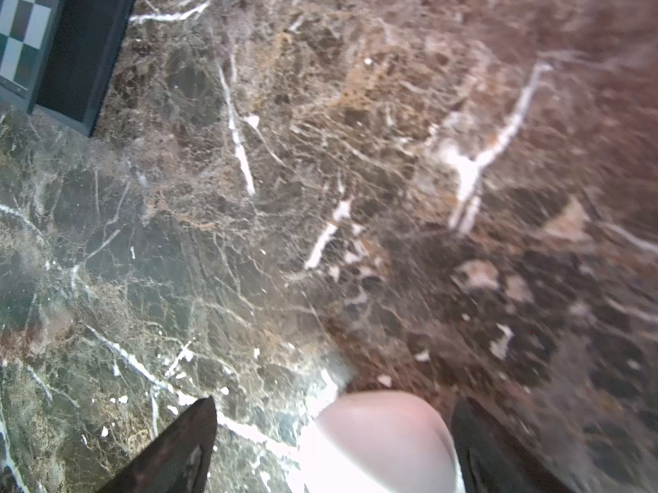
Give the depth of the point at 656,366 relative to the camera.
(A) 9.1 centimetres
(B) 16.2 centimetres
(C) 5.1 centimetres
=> (A)
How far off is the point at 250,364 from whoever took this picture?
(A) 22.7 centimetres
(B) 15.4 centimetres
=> (B)
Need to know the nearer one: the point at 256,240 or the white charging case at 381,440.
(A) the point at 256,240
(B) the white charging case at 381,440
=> (B)
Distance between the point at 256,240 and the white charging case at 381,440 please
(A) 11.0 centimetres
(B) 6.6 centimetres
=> (A)
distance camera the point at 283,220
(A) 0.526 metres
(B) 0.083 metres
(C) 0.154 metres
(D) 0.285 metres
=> (C)
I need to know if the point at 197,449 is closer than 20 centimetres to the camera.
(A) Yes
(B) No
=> (A)
